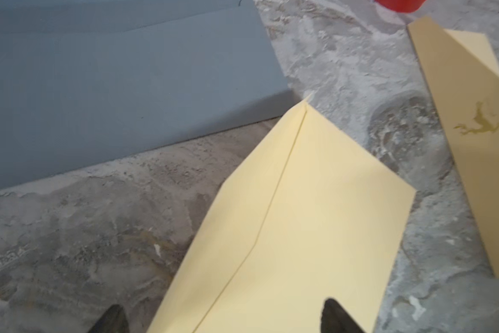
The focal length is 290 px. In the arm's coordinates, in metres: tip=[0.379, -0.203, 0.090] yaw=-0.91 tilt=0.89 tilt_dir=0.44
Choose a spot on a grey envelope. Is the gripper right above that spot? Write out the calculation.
Grey envelope: at (88, 66)
Spot straight below the gripper: (192, 299)
Offset right in the image ~ -0.074 m
Offset up in the image ~ 0.127 m
Image right, in the arm's axes = (cos(yaw), sin(yaw)) = (cos(-0.91), sin(-0.91)) = (0.614, -0.790)
Image up, in the arm's axes = (-sin(yaw), cos(yaw)) = (0.790, 0.614)
Move = offset right * image right + offset up * image up = -0.074 * (0.614, -0.790) + 0.127 * (0.790, 0.614) = (0.055, 0.136) m
Goal = tip + move = (0.379, -0.203) + (0.055, 0.136) = (0.434, -0.067) m
Distance to move = sqrt(0.055**2 + 0.136**2) = 0.147 m
Lined up (within 0.02 m)? 0.147 >= 0.02, so no
